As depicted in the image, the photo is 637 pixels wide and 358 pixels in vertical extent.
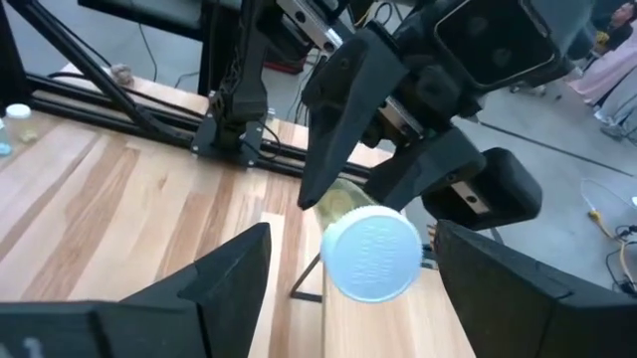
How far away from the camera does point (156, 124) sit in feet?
1.975

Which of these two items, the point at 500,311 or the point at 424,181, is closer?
the point at 500,311

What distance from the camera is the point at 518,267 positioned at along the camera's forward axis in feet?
0.236

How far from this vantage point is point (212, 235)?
1.728ft

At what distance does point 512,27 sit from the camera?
0.456ft

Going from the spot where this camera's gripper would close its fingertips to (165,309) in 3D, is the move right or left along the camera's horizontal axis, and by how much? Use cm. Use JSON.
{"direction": "left", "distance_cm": 3.4}

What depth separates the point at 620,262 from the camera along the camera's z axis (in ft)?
7.632

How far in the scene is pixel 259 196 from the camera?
0.614 m

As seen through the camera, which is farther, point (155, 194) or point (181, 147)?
point (181, 147)

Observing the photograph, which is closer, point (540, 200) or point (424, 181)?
point (424, 181)

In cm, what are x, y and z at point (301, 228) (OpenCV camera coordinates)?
(-3.8, 8.9, 60.0)

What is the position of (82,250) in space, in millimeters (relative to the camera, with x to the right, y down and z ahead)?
(-333, 97, 443)

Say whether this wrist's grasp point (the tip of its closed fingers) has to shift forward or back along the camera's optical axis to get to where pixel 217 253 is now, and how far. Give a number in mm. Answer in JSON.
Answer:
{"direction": "back", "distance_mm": 29}

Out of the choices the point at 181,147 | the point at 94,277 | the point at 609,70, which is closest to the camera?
the point at 94,277

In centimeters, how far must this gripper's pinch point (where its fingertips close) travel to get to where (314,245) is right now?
48.7

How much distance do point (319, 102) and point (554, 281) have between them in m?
0.135

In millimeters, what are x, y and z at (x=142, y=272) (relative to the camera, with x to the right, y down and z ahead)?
(-252, 131, 451)

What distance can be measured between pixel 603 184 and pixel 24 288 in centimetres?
417.9

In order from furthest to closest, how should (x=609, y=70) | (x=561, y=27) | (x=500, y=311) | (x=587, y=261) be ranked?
(x=609, y=70) > (x=587, y=261) > (x=561, y=27) > (x=500, y=311)

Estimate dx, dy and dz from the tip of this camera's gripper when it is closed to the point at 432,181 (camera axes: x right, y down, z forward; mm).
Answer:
(44, -18, 51)

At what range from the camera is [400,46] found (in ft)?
0.548

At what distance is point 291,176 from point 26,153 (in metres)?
0.441

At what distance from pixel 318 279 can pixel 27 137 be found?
0.534m

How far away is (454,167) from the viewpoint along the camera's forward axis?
0.533 ft

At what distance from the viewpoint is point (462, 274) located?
8.7cm

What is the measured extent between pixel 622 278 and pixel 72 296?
3.039m

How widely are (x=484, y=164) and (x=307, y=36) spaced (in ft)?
0.389
